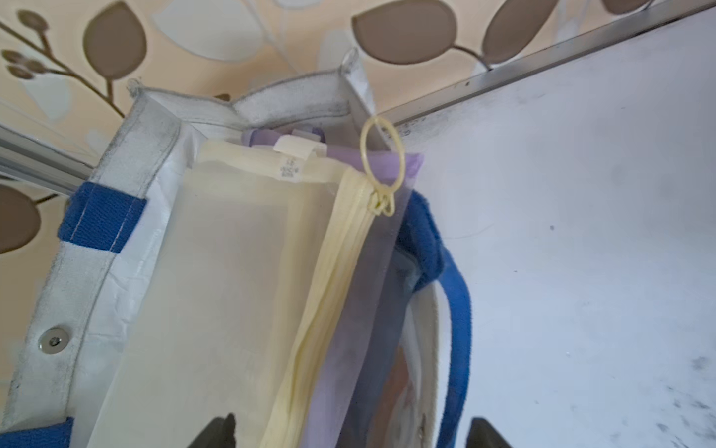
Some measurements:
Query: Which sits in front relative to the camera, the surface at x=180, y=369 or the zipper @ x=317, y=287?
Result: the zipper @ x=317, y=287
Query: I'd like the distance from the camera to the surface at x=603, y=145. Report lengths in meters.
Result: 0.34 meters
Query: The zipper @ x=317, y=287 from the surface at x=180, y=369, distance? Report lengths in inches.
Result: 4 inches
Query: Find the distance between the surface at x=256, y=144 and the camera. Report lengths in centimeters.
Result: 18 centimeters
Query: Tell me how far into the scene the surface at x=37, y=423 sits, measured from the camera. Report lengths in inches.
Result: 7 inches
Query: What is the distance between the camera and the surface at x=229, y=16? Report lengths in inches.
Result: 11 inches
